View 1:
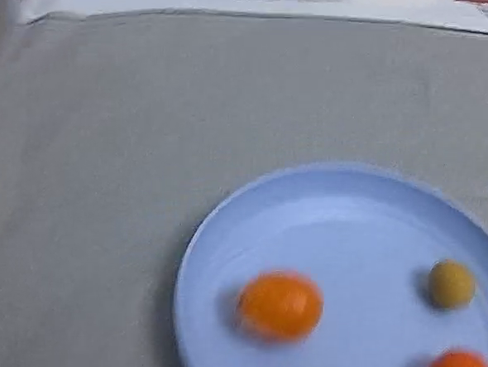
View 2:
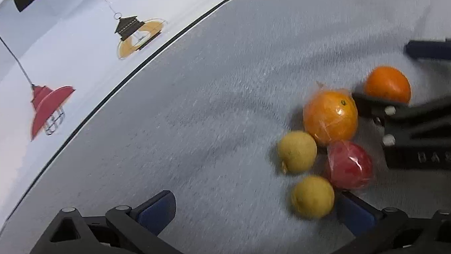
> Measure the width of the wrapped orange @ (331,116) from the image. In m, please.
0.038
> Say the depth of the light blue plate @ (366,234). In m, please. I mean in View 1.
0.355
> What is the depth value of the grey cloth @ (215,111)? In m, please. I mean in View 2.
0.184
